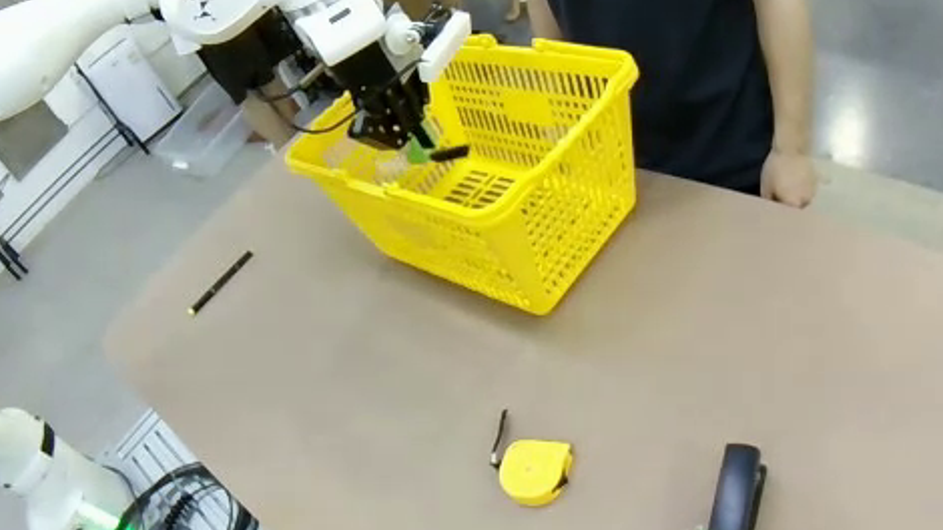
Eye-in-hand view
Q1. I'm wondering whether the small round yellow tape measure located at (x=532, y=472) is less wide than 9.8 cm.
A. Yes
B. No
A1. A

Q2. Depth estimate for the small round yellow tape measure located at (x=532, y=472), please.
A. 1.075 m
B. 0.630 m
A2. B

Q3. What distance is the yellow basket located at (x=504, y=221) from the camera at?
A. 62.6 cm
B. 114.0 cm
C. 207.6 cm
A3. A

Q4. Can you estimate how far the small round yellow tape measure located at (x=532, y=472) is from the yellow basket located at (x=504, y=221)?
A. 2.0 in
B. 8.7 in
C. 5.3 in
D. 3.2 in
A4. B

